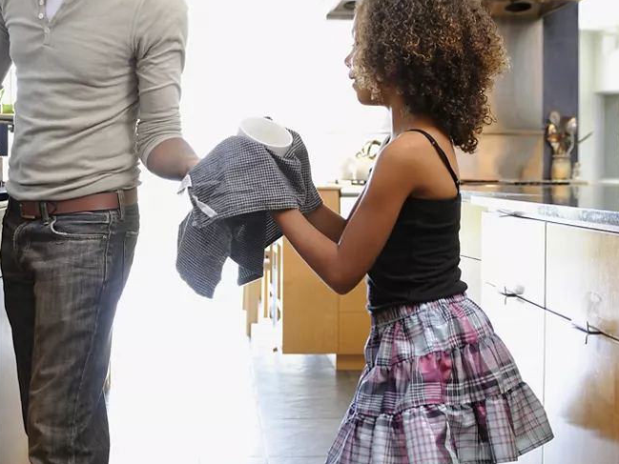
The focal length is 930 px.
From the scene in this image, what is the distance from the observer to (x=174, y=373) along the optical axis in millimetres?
4441

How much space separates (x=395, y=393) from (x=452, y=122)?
442 mm

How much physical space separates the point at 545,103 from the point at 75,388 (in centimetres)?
338

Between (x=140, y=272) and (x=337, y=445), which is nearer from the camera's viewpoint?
(x=337, y=445)

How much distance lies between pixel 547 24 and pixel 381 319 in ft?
11.2

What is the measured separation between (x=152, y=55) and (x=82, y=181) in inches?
9.9

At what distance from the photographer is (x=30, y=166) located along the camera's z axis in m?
1.61

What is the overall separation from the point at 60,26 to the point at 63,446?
0.73 metres

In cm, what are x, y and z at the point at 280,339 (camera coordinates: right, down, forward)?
(-15, 54, 471)

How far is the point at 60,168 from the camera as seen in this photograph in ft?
5.22

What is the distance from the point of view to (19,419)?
220cm

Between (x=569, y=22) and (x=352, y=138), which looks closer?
(x=569, y=22)

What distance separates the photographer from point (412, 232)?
4.79 feet

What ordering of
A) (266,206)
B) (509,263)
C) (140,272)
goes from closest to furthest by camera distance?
1. (266,206)
2. (509,263)
3. (140,272)

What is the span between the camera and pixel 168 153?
1.58m

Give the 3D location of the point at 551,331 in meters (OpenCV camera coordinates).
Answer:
(0.45, 0.18, 1.78)

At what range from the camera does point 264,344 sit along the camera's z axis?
17.5 feet

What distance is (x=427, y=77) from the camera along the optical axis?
1475mm

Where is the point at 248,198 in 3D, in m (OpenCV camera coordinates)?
(-0.09, -0.05, 1.39)

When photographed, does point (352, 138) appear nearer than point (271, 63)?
Yes

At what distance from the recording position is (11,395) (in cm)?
211

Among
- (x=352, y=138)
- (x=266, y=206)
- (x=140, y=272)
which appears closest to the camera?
(x=266, y=206)

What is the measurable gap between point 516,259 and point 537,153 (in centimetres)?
262
